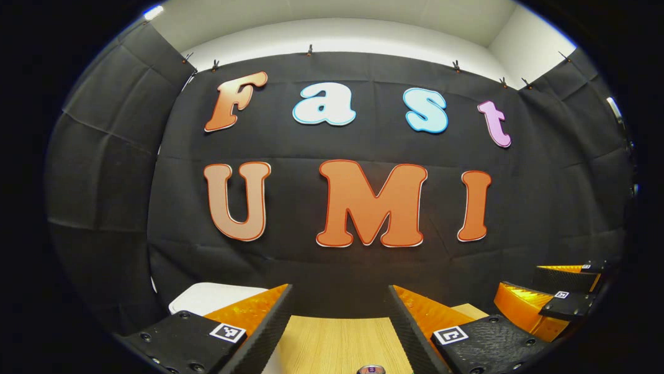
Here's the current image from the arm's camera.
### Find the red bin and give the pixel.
not in the image

